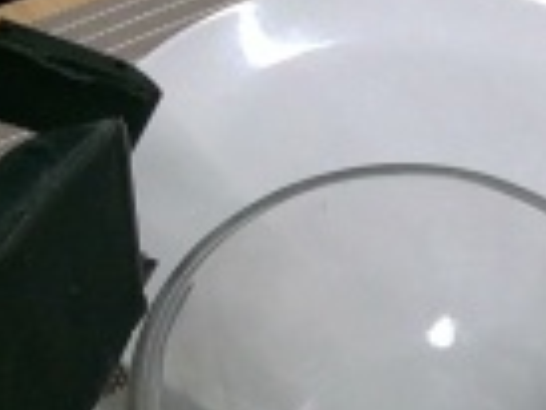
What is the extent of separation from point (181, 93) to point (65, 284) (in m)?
0.219

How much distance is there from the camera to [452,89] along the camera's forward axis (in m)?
0.292

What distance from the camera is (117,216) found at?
9.3cm

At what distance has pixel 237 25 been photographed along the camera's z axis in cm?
31.4

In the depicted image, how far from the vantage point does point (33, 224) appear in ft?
0.252

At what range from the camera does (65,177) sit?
82mm

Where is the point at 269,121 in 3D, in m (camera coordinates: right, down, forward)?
(-0.001, -0.028, 0.291)

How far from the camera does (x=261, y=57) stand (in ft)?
1.018

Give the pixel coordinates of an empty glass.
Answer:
(416,388)

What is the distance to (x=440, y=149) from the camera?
27.2cm

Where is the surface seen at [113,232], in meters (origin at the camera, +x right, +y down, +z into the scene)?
(-0.016, 0.003, 0.092)

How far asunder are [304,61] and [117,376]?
5.16 inches

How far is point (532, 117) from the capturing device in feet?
0.908

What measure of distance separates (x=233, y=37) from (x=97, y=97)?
0.342 ft

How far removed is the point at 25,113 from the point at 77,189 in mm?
143
